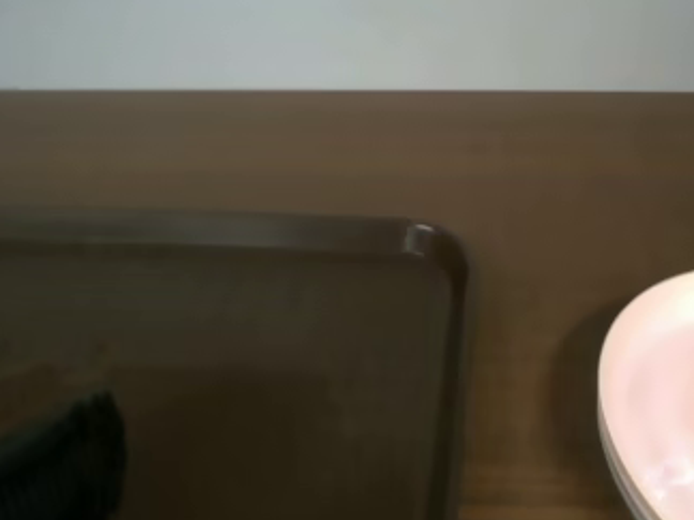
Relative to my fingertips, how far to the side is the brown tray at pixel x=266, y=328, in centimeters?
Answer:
9.7 left
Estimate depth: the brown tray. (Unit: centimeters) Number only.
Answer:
35.6
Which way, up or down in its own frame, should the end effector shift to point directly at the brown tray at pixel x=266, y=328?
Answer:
down
